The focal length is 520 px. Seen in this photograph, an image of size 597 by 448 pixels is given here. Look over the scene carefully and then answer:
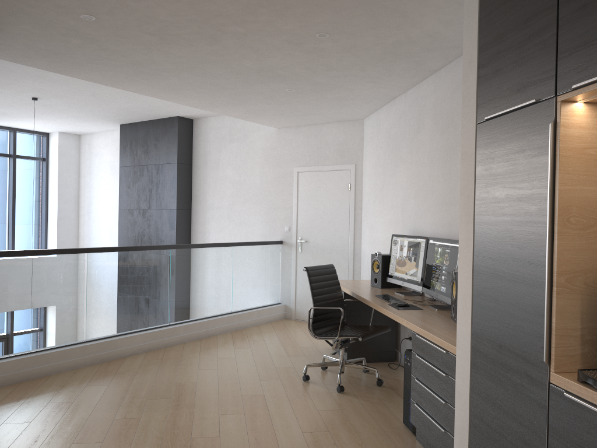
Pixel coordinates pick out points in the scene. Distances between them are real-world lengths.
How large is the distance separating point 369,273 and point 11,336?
3.80m

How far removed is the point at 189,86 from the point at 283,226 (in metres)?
2.76

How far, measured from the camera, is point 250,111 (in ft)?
20.5

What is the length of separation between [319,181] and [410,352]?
3790mm

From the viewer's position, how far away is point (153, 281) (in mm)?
5537

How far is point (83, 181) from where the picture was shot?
10.2 m

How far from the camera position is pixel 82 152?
10.3 meters

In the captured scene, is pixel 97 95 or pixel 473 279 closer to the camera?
pixel 473 279

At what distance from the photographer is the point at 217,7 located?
3.18 metres

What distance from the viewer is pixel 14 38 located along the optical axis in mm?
3804

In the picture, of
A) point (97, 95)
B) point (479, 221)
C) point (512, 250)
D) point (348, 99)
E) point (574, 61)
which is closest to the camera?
point (574, 61)

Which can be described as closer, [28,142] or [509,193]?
[509,193]

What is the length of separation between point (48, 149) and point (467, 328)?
31.8ft

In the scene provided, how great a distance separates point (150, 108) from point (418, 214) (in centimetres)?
466

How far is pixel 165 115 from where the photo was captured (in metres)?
8.12

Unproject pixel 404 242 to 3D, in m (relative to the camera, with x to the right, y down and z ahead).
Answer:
(0.97, 0.17, 4.73)

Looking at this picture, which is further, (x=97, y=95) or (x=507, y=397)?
(x=97, y=95)

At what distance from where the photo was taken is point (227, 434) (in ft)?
11.1

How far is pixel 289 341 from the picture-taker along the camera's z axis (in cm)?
595

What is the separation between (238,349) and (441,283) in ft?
8.31

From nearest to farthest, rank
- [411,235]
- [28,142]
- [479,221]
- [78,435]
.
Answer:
[479,221]
[78,435]
[411,235]
[28,142]

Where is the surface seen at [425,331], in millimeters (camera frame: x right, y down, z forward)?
(769, 648, 3134)

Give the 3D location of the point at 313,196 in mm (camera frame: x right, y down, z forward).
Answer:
(210, -369, 7034)
